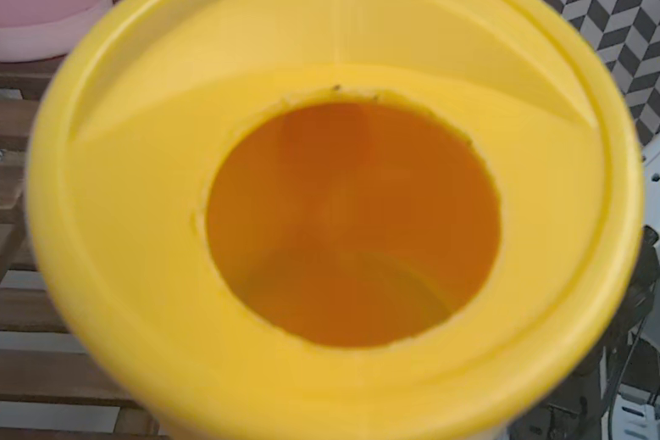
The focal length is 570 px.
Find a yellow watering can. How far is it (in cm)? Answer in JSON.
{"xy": [329, 114], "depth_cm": 8.9}
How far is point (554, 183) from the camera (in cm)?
7.6
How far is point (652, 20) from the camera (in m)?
0.62
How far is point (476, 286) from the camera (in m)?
0.08
